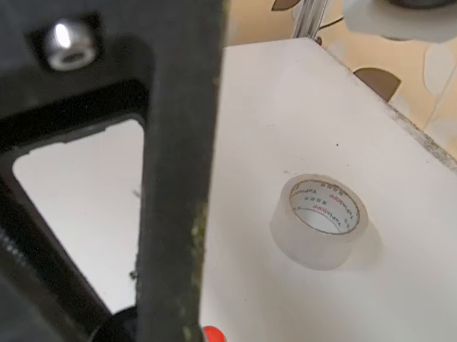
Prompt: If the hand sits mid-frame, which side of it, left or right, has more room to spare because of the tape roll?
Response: left

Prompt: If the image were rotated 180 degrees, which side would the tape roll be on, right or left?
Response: left

